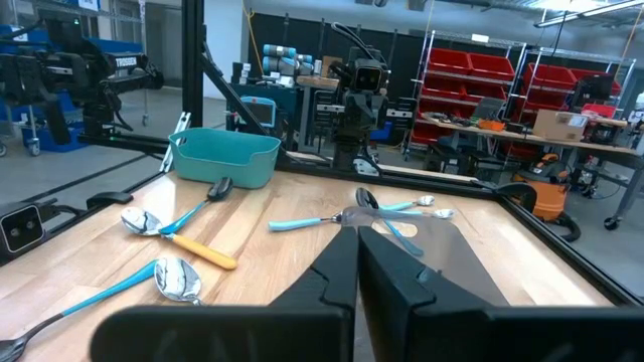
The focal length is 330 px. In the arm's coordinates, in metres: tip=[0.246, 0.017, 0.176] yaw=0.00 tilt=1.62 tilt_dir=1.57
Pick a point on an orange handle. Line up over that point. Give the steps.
Orange handle: at (219, 259)
Where the gripper would land: below the picture
Gap right in the picture ≈ -0.116 m
Gap up in the picture ≈ 0.248 m
Picture right, in the arm's axes = (cos(yaw), sin(yaw)) = (cos(0.00), sin(0.00)) = (1.000, 0.000)
Picture up, in the arm's axes = (-sin(yaw), cos(yaw)) = (0.000, 1.000)
Move = gap right · picture right + gap up · picture up = -0.116 · (1.000, 0.000) + 0.248 · (0.000, 1.000) = (-0.116, 0.248) m
Goal = tip + move = (0.246, 0.017) + (-0.116, 0.248) = (0.130, 0.265) m
Distance to move = √((-0.116)² + 0.248²) = 0.274 m
Lined up to begin with (within 0.02 m)? 0.274 ≥ 0.02, so no
